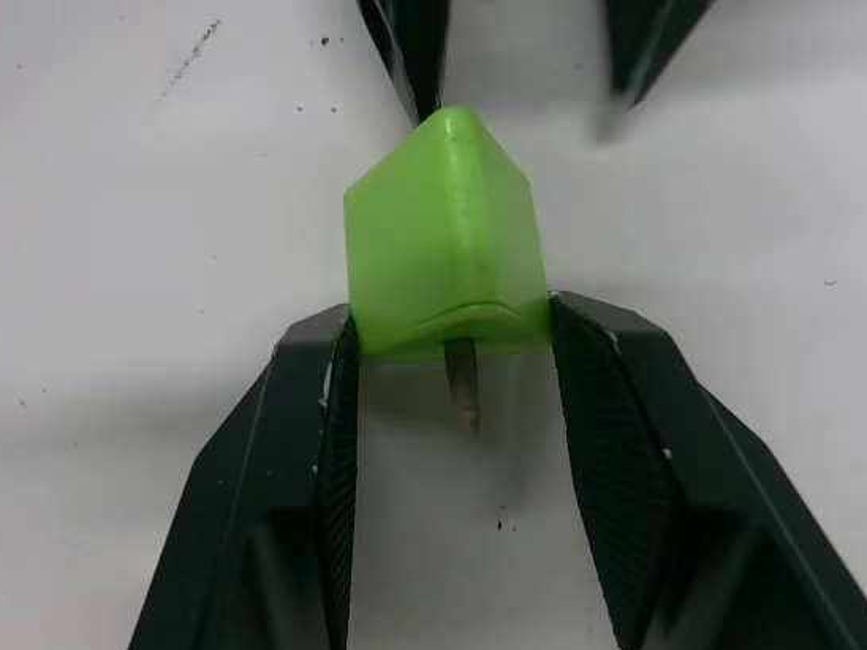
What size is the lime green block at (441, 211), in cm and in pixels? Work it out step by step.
Actual span ≈ 3.2 cm
Endpoints: (433, 115), (452, 338)
Span in the image = √((452 − 433)² + (338 − 115)²) = 224 px
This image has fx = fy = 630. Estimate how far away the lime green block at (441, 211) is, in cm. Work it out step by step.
Depth = focal length × actual span ÷ span in the image = 630 × 3.2 ÷ 224 = 9.0 cm
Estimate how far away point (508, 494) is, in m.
0.097
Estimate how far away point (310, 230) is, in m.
0.110
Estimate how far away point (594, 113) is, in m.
0.115
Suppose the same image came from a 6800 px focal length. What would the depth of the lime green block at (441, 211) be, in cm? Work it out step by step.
Depth = focal length × actual span ÷ span in the image = 6800 × 3.2 ÷ 224 = 97.1 cm
